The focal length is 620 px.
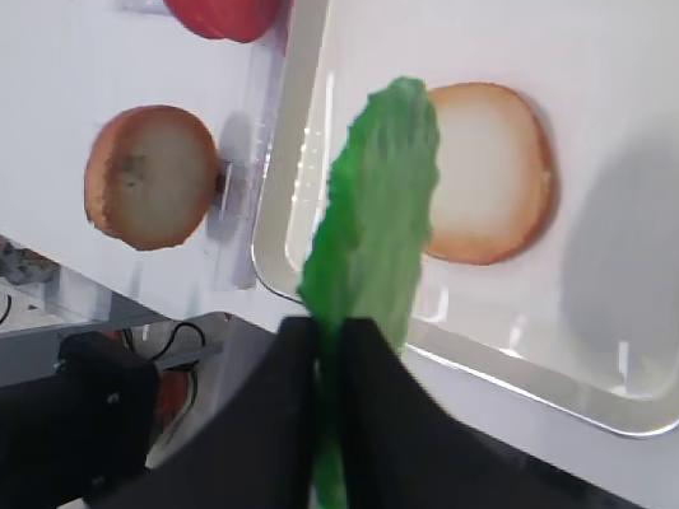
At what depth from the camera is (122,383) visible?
1.597ft

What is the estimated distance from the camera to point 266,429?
0.079 meters

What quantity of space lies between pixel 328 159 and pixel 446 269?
10.4 cm

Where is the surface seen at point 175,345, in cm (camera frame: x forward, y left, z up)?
(150.3, 39.6, -21.9)

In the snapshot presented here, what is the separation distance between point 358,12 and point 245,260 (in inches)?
7.04

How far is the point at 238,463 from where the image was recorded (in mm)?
71

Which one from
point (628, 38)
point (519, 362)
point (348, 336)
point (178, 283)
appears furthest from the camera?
point (178, 283)

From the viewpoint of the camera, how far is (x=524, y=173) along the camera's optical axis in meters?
0.309

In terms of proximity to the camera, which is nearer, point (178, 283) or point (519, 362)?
point (519, 362)

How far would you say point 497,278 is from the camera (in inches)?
13.24

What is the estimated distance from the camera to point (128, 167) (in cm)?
36.5

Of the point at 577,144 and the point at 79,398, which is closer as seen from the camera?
the point at 577,144

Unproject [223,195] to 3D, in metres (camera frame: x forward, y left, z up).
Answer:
(0.433, 0.081, 0.042)

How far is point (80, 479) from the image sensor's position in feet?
1.570

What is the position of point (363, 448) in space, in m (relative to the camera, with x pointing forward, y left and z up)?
(0.079, -0.003, -0.024)

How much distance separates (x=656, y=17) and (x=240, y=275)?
0.948 feet

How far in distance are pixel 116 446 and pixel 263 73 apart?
1.011 ft

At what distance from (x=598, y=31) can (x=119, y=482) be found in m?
0.458

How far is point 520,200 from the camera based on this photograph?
1.020ft

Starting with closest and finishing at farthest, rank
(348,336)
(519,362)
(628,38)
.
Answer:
(348,336), (628,38), (519,362)

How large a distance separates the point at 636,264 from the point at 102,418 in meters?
0.396

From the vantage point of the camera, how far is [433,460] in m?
0.072

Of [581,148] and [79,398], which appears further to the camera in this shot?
[79,398]
